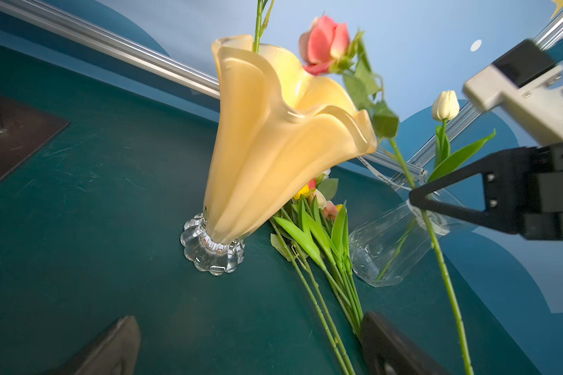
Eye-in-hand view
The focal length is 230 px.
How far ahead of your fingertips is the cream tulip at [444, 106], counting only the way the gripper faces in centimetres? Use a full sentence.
Along where the gripper points, the separation between its tips and the cream tulip at [444, 106] is 30.1 centimetres.
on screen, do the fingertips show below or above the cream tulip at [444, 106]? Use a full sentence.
The fingertips appear below the cream tulip at [444, 106] in the shot.
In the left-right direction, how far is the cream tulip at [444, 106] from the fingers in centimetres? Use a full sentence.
The side-to-side move that centers the gripper on the cream tulip at [444, 106] is 29.8 centimetres to the right.
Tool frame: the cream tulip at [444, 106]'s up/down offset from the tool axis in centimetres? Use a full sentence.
The gripper's vertical error to the cream tulip at [444, 106], expressed in its own frame, is 2.7 centimetres up.
